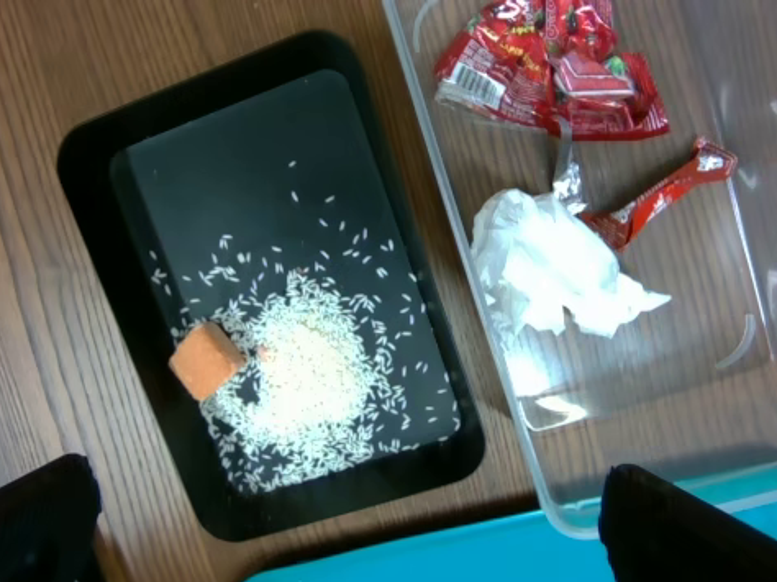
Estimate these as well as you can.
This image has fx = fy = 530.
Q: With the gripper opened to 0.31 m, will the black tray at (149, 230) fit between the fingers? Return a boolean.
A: true
